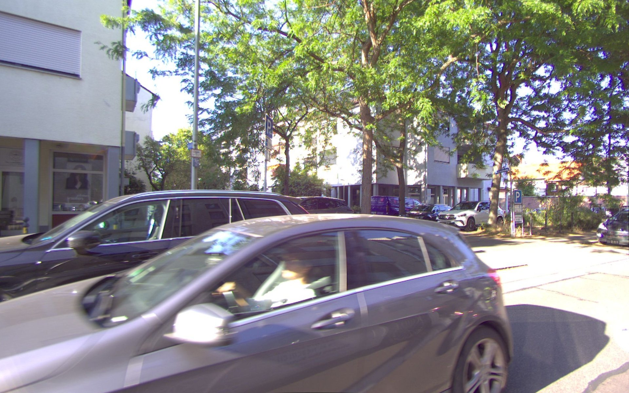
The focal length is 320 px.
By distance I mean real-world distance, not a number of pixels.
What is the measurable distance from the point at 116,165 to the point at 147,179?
58.6ft

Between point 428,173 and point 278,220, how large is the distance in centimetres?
2598

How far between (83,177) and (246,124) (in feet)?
21.2

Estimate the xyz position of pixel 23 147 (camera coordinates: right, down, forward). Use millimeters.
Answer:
(-8135, -1368, 8950)

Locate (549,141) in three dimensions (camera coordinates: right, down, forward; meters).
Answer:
(13.20, -3.10, 18.30)

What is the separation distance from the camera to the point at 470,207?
17.7 meters

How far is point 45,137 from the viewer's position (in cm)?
936

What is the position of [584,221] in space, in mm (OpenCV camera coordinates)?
(15802, 1274, 19051)

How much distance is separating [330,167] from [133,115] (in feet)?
56.1

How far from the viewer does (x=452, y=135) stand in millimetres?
25326

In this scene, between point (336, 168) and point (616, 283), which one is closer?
point (616, 283)

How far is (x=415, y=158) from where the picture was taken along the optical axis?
27009 mm

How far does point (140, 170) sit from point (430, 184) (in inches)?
1001

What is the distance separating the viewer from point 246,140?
960 centimetres

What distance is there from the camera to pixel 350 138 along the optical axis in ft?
94.0

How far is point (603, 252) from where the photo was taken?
10359 mm

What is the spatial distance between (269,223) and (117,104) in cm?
983

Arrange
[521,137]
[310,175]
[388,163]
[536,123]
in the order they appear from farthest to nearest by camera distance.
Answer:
[310,175], [388,163], [521,137], [536,123]

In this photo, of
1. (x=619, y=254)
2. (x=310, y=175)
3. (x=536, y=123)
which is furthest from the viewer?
(x=310, y=175)

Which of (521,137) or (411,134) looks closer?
(521,137)

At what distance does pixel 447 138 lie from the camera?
28410 mm

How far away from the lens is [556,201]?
2417 cm

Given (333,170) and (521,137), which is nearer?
(521,137)
